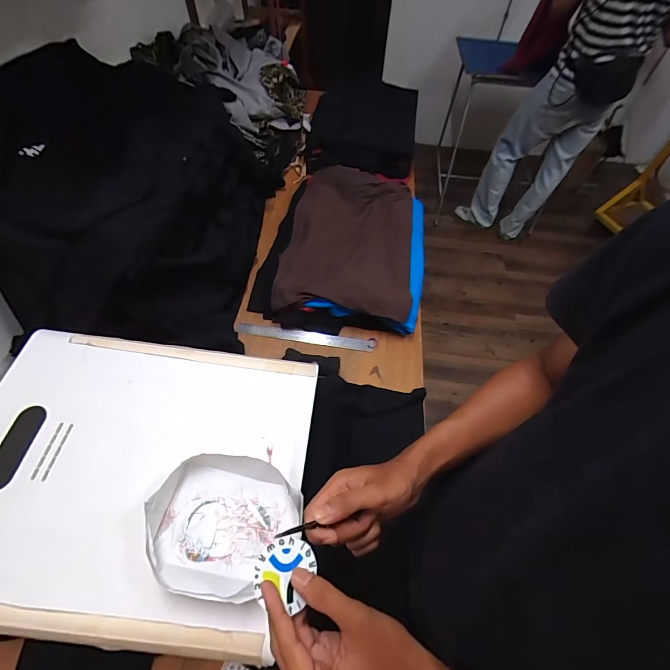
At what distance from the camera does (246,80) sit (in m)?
1.091

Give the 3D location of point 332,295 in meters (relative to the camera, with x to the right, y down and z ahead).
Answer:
(-0.005, -0.089, 0.801)

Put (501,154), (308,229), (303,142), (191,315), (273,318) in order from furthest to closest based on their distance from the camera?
(501,154) > (303,142) > (308,229) > (273,318) > (191,315)

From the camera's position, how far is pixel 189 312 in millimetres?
753

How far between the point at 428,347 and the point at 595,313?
4.860ft

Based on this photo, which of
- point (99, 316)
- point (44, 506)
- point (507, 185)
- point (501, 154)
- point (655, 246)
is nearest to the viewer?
point (655, 246)

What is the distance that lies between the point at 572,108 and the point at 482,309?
0.993 m

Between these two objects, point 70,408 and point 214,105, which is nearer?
point 70,408

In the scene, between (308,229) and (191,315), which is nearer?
(191,315)

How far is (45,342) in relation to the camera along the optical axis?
0.612 m

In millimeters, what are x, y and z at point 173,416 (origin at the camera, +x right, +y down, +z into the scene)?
(-259, 132, 575)

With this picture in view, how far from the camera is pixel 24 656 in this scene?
19.44 inches

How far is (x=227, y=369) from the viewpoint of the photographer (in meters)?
0.612

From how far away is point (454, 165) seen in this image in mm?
2210

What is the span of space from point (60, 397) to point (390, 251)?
0.780 meters

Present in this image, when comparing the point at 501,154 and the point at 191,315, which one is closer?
the point at 191,315

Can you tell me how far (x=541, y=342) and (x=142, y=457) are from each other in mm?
1881

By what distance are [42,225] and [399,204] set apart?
84.6cm

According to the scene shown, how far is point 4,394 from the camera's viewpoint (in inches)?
22.07

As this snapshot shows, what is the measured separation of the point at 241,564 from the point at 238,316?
1.812 ft

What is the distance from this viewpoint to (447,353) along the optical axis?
5.768 ft

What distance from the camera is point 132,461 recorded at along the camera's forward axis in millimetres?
533

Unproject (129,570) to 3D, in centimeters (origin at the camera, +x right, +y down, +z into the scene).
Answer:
(-26.2, 29.9, 45.5)
